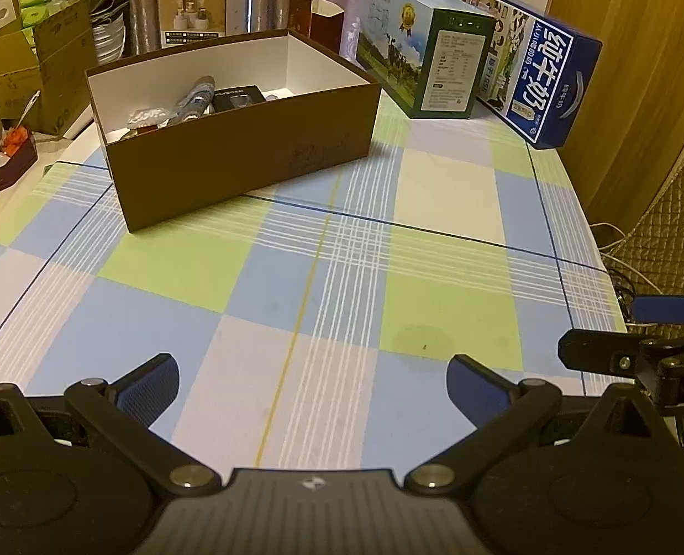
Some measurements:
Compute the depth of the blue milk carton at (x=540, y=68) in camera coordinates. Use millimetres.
589 millimetres
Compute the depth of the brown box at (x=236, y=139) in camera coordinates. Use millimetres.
423 millimetres
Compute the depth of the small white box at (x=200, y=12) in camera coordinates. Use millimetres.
595 millimetres
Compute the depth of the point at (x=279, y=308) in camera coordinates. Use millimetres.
390 millimetres
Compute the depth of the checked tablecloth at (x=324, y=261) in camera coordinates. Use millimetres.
438 millimetres
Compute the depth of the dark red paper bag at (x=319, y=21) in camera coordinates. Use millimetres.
607 millimetres
